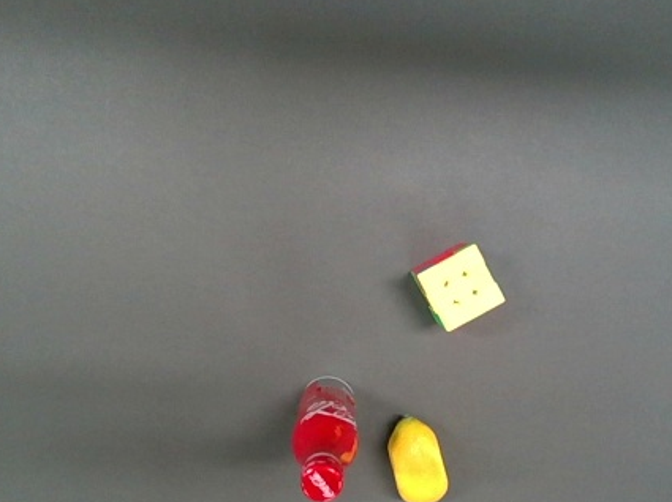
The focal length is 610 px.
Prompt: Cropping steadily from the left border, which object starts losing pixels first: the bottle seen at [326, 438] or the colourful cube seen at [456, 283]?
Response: the bottle

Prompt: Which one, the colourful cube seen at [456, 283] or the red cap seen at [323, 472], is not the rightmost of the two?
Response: the red cap

